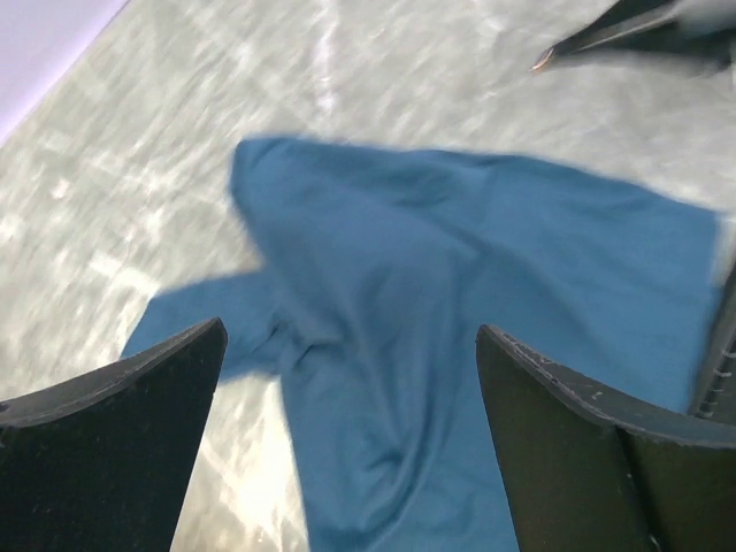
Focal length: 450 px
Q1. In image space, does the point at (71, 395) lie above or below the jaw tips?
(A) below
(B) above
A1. A

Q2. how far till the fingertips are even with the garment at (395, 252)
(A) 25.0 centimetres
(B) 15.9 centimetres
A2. B

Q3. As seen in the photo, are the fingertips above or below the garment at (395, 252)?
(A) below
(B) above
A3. A

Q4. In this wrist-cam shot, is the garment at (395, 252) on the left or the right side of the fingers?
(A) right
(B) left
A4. A

